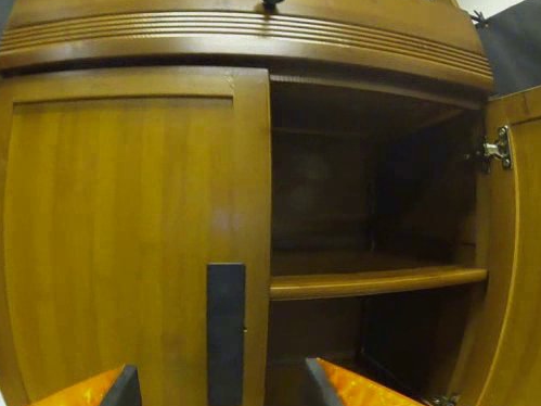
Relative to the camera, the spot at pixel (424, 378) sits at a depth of 45.5 centimetres.
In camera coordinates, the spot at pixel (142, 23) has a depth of 28.7 centimetres.
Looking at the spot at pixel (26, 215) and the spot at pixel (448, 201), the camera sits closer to the spot at pixel (26, 215).
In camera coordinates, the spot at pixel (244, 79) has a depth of 30.8 centimetres.
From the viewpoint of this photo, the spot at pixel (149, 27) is 28.8 centimetres away.
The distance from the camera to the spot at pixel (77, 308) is 26.5 centimetres.
